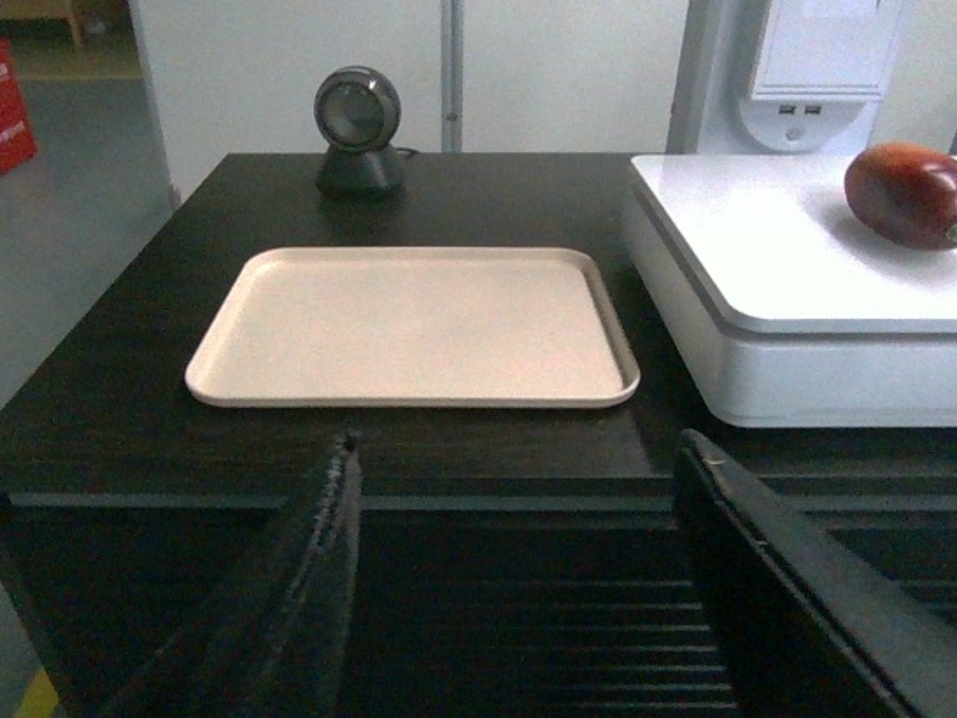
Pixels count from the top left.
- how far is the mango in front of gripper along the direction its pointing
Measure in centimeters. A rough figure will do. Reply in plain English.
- Around 32 cm forward.
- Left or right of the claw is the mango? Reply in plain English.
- The answer is right.
